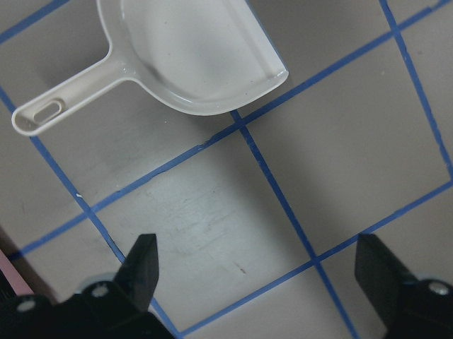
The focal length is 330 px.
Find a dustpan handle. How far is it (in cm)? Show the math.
Position in the image: (37, 116)
Endpoints: (15, 128), (123, 66)
Size in pixels = √((123 - 15)² + (128 - 66)²) = 125 px
Real size ≈ 15.3 cm
Depth = focal length × real size / size in pixels = 330 × 15.3 / 125 = 40.4 cm
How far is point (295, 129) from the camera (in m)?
0.458
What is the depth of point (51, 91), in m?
0.421
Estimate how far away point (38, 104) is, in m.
0.418
